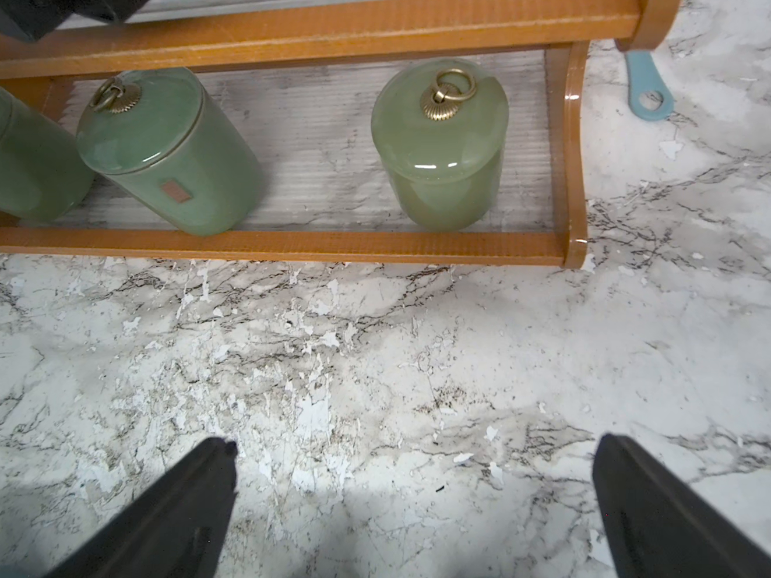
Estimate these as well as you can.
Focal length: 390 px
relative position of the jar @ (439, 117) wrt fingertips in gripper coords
Right by 16 mm; up by 50 mm; forward by 146 mm

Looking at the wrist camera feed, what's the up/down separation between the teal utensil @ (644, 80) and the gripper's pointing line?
Up by 55 mm

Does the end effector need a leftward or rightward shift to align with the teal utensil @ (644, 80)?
Right

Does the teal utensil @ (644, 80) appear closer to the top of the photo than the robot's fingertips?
Yes

